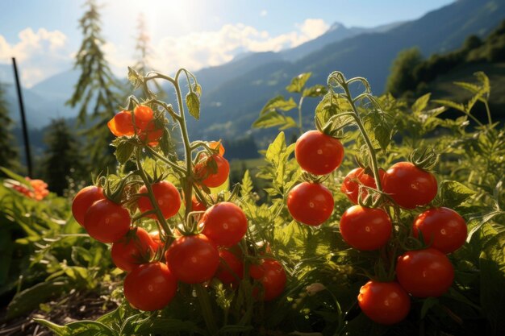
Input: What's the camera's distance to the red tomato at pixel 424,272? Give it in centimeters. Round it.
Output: Approx. 62 cm.
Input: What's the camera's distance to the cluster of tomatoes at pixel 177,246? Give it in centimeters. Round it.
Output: Approx. 62 cm.
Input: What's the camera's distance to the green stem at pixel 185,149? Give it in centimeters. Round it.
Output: Approx. 64 cm.
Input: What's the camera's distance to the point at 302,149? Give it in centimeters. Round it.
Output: Approx. 64 cm.
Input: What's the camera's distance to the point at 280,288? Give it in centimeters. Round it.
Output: Approx. 66 cm.
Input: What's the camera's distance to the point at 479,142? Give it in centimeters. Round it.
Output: Approx. 84 cm.
